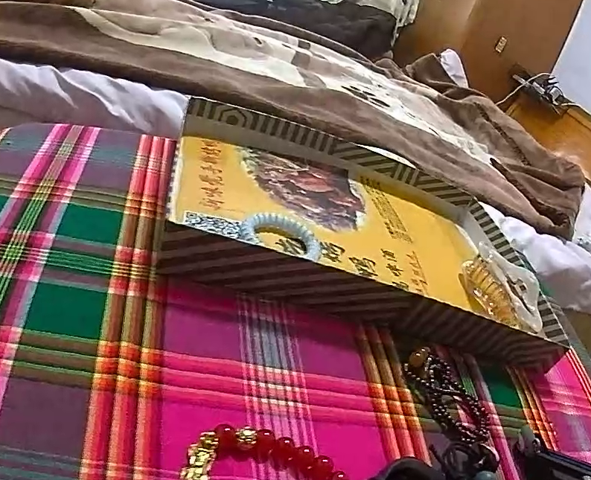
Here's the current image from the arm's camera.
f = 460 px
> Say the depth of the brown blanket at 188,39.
About 94.5 centimeters.
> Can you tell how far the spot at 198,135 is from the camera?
About 42.3 centimeters.
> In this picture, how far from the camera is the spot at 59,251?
About 22.9 centimeters.
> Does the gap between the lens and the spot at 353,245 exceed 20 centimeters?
Yes.
